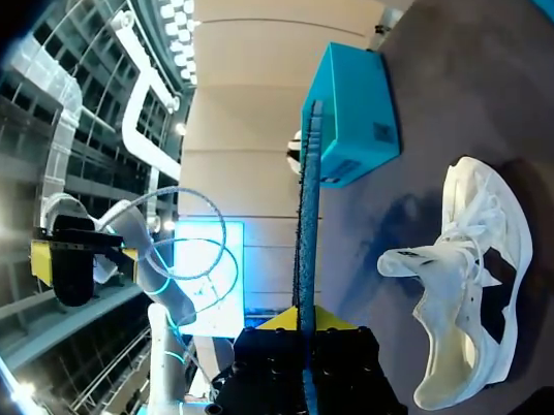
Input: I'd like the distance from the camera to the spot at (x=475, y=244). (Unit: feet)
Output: about 0.4 ft
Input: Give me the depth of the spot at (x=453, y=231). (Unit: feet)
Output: about 0.5 ft
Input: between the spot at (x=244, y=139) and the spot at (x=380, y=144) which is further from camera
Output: the spot at (x=244, y=139)
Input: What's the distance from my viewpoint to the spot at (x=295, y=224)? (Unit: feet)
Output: about 6.7 ft
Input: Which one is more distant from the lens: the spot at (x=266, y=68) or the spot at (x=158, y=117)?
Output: the spot at (x=158, y=117)
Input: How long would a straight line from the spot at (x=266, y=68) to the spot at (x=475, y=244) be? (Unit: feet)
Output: about 7.7 ft
